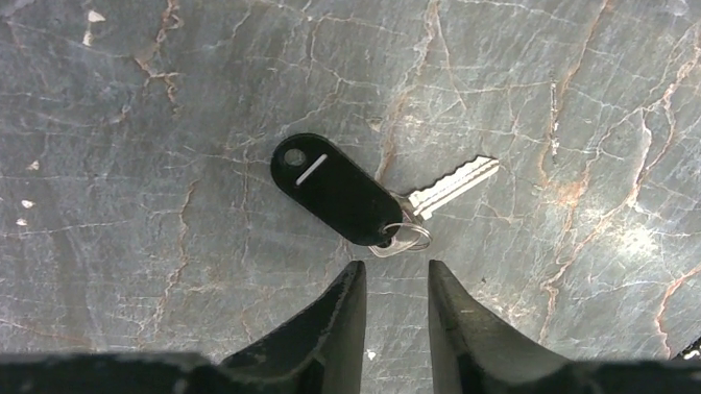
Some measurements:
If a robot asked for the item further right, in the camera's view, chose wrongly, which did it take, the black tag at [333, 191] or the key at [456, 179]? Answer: The black tag
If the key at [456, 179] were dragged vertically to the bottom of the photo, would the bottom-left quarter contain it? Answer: No
